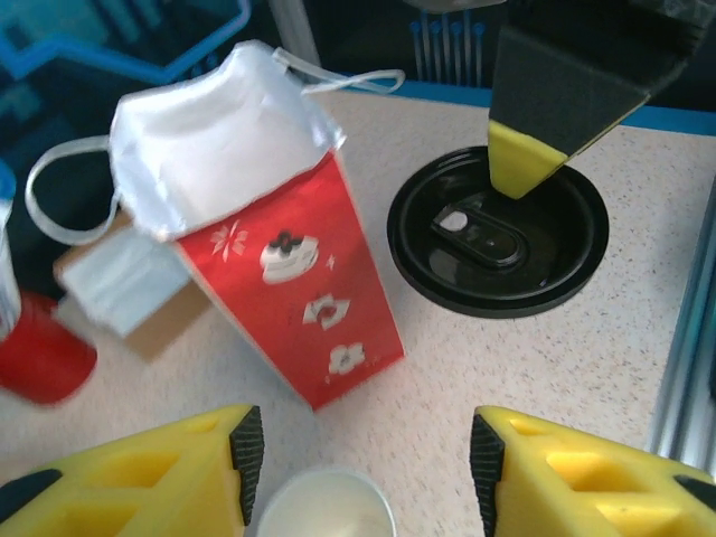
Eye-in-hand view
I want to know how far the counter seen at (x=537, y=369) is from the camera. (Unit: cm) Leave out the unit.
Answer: 40.4
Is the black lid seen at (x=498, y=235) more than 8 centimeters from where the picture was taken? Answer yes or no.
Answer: yes
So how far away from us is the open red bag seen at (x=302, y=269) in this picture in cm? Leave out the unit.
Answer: 29.9
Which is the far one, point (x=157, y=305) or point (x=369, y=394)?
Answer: point (x=157, y=305)
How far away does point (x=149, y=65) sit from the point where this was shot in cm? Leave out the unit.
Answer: 64.9
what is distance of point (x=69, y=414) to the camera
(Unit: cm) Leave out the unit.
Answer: 49.5
